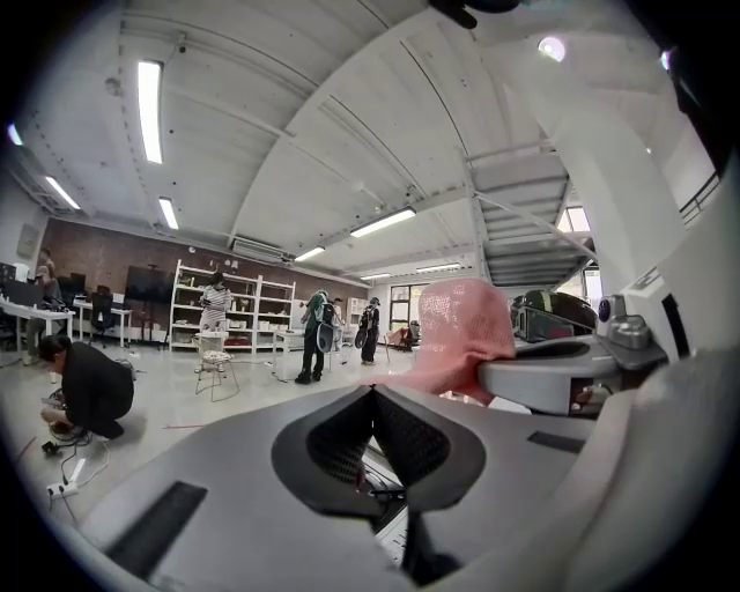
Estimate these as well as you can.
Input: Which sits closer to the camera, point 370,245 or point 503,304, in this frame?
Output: point 503,304
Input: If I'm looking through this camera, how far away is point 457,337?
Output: 0.5ft
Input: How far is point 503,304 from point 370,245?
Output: 14.5ft
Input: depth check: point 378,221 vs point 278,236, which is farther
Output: point 278,236
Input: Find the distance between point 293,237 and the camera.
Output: 12.8ft
